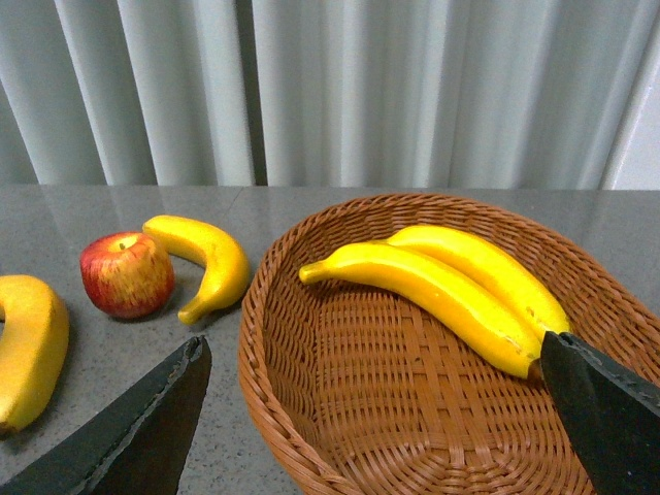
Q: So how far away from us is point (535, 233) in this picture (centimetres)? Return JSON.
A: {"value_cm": 36.5}
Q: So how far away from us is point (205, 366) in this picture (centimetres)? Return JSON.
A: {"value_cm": 10.0}
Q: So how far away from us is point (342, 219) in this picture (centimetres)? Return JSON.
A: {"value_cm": 40.1}
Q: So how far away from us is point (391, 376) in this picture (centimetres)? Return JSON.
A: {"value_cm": 29.0}
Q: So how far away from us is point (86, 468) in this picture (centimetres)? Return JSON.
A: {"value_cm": 6.0}
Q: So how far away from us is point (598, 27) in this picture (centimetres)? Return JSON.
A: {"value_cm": 53.8}
